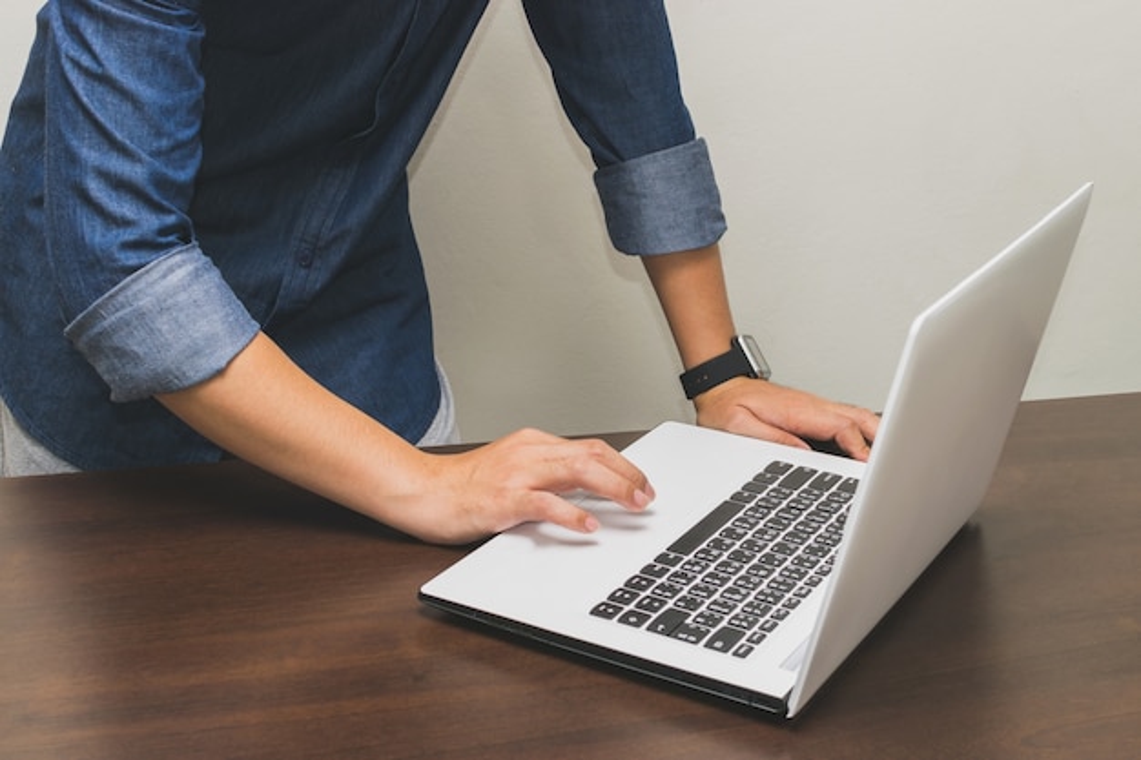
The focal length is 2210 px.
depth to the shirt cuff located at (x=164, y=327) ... 147.0 cm
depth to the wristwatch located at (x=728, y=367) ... 177.7 cm
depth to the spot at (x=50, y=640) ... 138.5 cm
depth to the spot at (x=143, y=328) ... 146.9 cm
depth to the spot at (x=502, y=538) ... 146.6 cm
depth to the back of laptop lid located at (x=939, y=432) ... 128.0 cm
